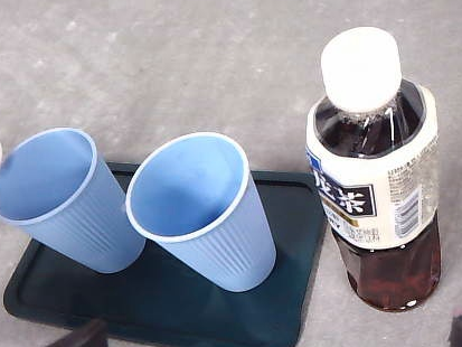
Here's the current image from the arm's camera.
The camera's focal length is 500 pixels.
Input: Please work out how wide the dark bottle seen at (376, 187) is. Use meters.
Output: Somewhere near 0.058 meters.
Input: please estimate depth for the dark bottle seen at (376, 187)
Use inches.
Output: Looks like 8.8 inches.
